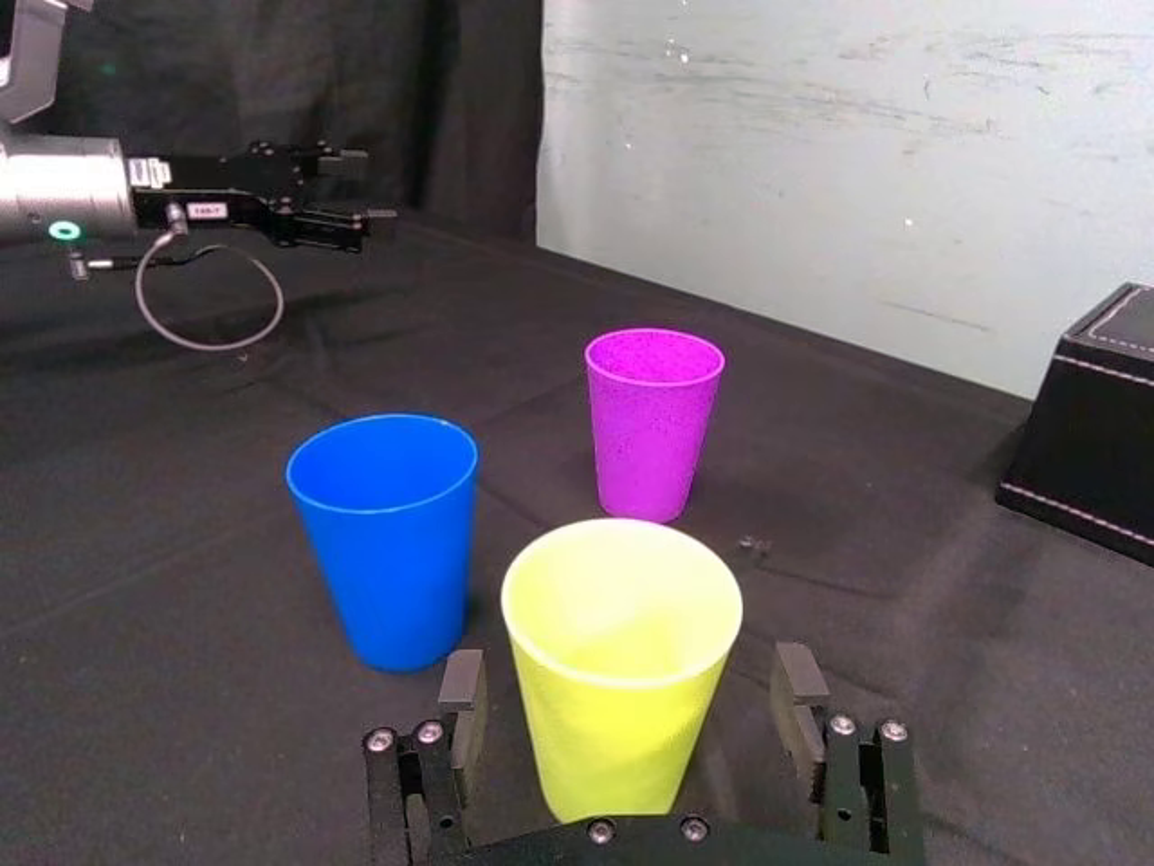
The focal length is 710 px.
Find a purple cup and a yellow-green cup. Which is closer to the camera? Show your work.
Purple cup: at (655, 469), depth ≈ 32.5 cm
Yellow-green cup: at (622, 608), depth ≈ 22.4 cm
Depths: 22.4 < 32.5
Answer: yellow-green cup
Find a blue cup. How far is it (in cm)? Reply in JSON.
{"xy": [383, 486], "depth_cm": 28.0}
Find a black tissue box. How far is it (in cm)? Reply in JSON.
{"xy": [1079, 477], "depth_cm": 34.1}
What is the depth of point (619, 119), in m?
0.96
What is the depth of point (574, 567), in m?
0.21
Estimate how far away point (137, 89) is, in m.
0.74
